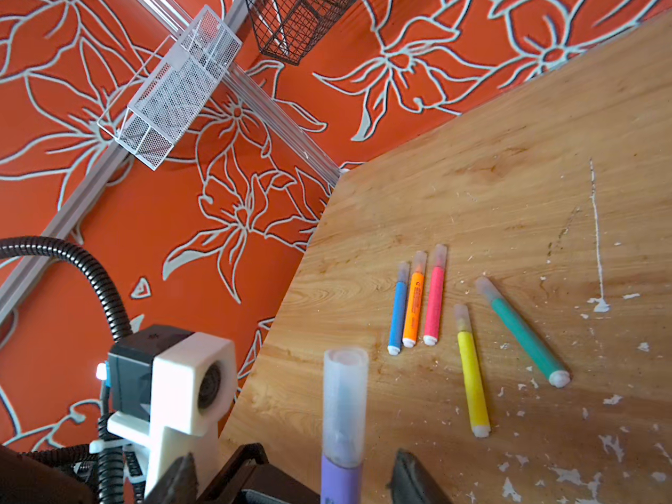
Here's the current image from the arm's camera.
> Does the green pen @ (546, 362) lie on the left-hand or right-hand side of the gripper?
right
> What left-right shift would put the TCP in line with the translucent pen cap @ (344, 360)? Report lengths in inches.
right: 0.7 in
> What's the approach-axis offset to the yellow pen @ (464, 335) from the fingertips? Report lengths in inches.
9.5 in
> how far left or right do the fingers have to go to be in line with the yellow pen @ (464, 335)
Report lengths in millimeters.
right: 182 mm
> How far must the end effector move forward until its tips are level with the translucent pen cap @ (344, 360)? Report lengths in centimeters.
3.1 cm
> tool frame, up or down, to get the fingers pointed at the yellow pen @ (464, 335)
down
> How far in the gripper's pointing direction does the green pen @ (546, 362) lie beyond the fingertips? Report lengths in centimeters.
17.2 cm
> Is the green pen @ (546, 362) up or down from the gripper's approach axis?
down
